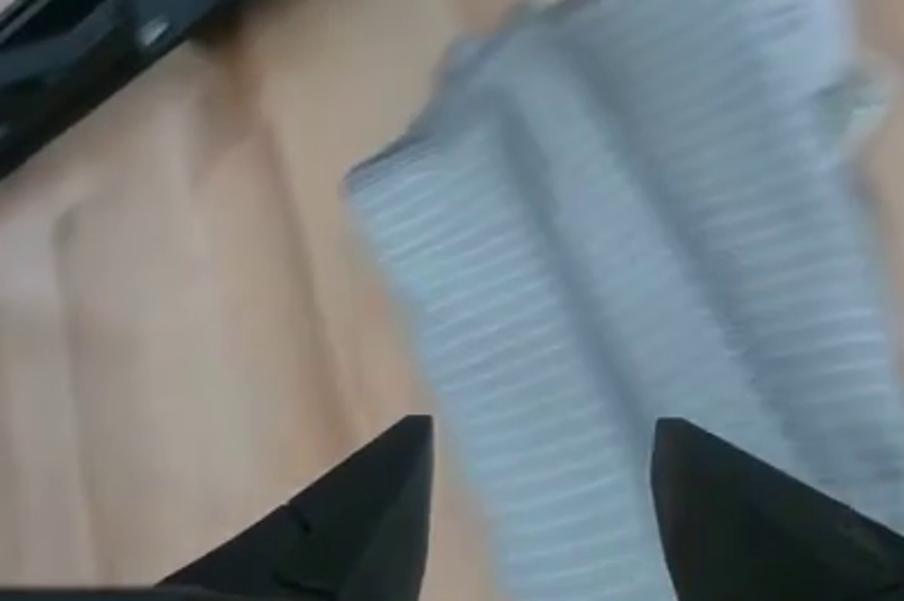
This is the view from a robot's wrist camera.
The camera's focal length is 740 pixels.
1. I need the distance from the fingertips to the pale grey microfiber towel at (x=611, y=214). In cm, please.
13.3
